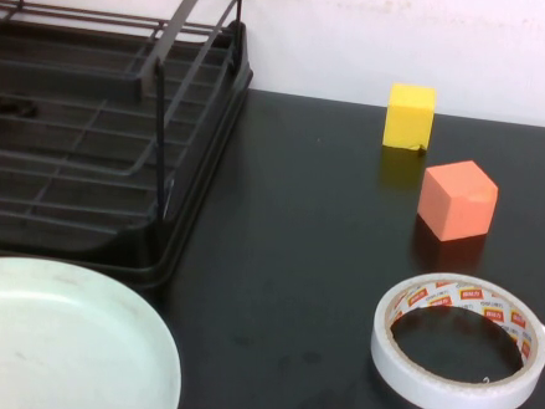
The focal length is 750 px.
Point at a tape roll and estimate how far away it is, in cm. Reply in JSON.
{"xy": [451, 398], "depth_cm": 38.9}
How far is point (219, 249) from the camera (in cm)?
48.2
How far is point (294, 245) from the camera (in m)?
0.494
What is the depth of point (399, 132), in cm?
60.1
